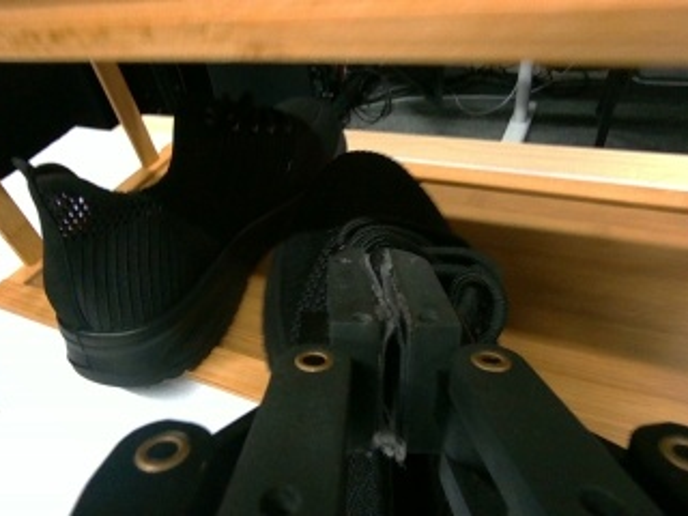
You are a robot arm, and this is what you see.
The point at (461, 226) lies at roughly 13 inches from the camera.
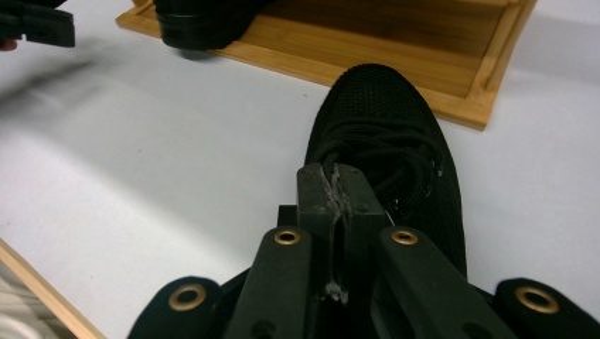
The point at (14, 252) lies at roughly 9 inches from the camera.
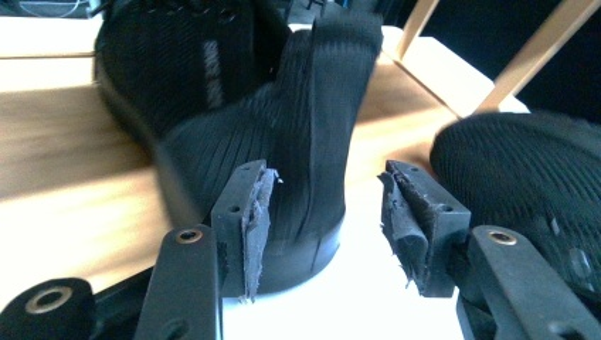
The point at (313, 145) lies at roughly 5 inches from the camera.
